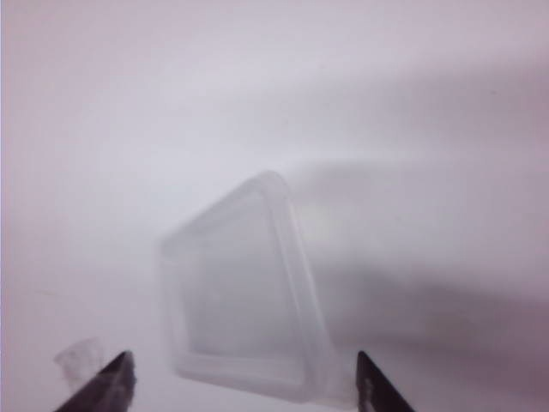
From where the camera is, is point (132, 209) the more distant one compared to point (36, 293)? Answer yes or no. No
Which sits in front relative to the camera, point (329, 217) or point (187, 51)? Point (329, 217)
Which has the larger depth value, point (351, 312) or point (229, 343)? Point (229, 343)
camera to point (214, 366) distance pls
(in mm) 204 millimetres
